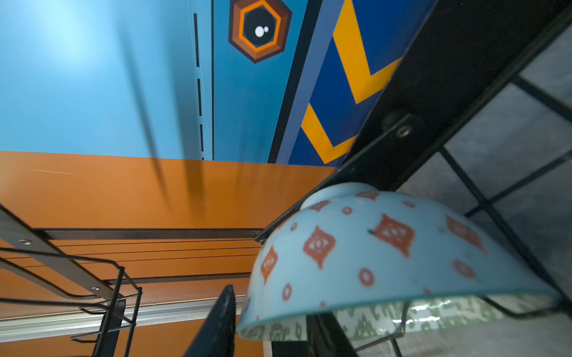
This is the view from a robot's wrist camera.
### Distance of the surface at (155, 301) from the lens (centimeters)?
61.7 cm

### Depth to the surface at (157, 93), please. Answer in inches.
6.9 in

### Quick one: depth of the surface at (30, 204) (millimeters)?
243 mm

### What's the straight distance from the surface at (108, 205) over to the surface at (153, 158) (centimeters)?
11.4 cm

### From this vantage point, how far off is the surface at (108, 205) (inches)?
10.7 in

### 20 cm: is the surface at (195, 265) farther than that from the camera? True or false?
true

